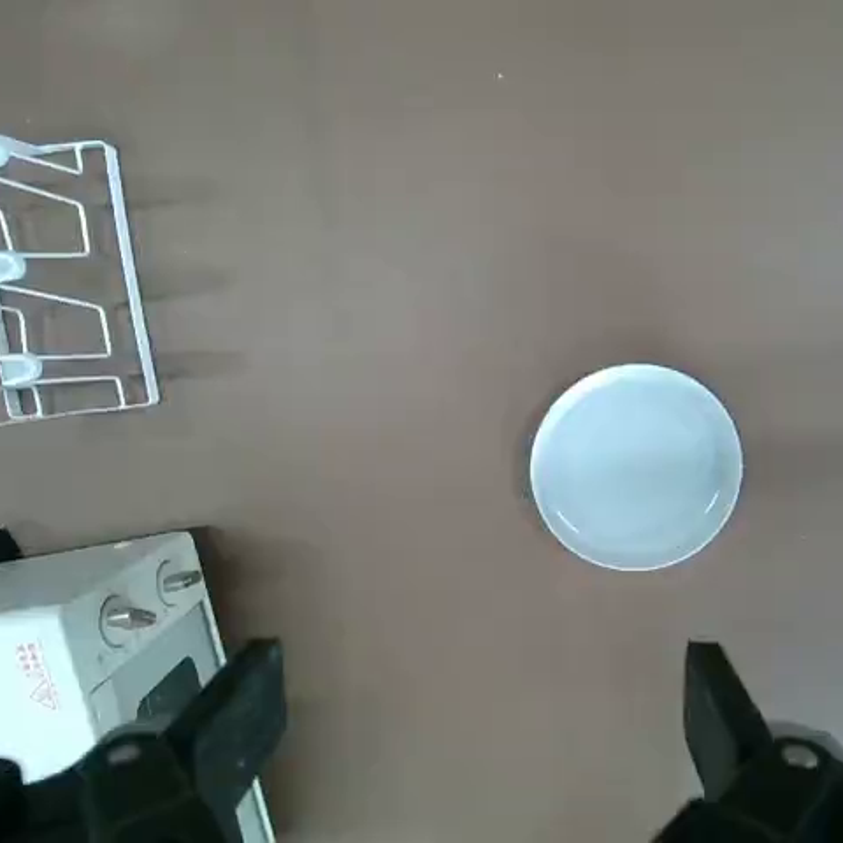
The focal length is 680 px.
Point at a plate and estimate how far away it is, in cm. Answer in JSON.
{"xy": [636, 461], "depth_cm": 61.3}
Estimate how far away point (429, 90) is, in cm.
57.8
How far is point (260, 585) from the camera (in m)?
0.64
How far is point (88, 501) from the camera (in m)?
0.64
